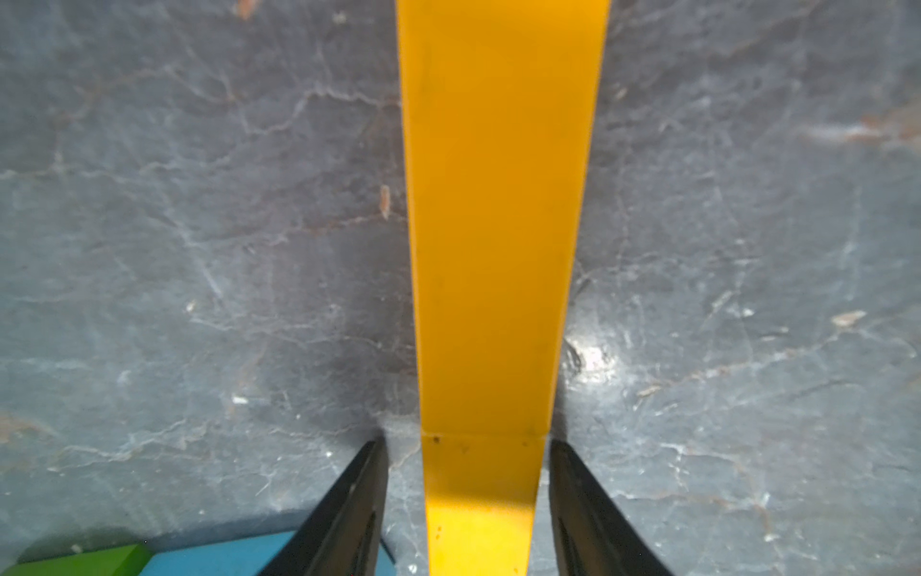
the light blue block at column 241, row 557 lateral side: Left.
